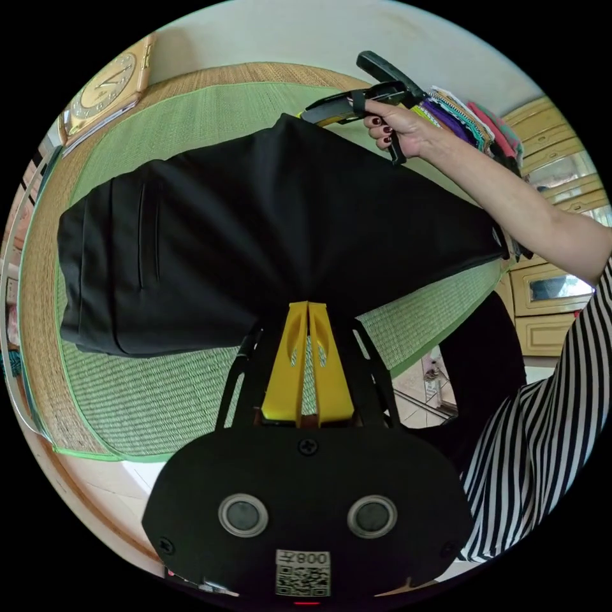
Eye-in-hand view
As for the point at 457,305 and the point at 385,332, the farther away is the point at 457,305.
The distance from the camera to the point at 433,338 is 0.285 metres.
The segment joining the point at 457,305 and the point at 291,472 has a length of 0.439 metres.
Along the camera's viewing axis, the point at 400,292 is 0.261 metres out.
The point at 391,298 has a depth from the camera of 0.256 metres.
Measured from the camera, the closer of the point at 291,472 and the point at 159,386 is the point at 291,472.
